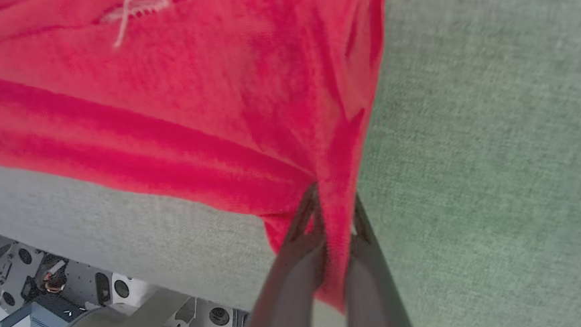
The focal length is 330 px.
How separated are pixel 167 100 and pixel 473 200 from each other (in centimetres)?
9.6

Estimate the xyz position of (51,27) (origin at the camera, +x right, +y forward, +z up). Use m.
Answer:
(-0.074, 0.105, 0.042)

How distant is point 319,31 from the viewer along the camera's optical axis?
79 millimetres

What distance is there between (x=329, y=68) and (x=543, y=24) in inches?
2.10

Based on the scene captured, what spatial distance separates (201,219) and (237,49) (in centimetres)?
7.3

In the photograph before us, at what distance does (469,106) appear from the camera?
0.082 meters

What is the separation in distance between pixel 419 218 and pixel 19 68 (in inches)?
5.49

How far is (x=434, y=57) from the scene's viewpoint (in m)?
0.080

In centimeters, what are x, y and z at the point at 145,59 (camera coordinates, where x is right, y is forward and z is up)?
(-4.2, 9.9, 3.0)

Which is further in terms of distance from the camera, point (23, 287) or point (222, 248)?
point (23, 287)

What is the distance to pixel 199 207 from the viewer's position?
5.27 inches

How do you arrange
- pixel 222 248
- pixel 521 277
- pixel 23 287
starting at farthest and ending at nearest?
1. pixel 23 287
2. pixel 222 248
3. pixel 521 277

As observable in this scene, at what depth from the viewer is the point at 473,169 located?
8.9 cm

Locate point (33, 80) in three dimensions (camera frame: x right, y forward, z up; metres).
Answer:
(-0.086, 0.115, 0.028)

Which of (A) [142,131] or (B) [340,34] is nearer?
(B) [340,34]

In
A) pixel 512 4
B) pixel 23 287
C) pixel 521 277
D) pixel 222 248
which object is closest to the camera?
pixel 512 4

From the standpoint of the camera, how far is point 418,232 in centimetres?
10.4

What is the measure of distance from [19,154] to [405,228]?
149 millimetres

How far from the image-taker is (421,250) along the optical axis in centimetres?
10.7

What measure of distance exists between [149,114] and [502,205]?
11.1cm

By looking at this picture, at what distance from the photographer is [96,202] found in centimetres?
15.5

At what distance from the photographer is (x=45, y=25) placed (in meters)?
0.105

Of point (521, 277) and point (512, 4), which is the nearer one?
point (512, 4)
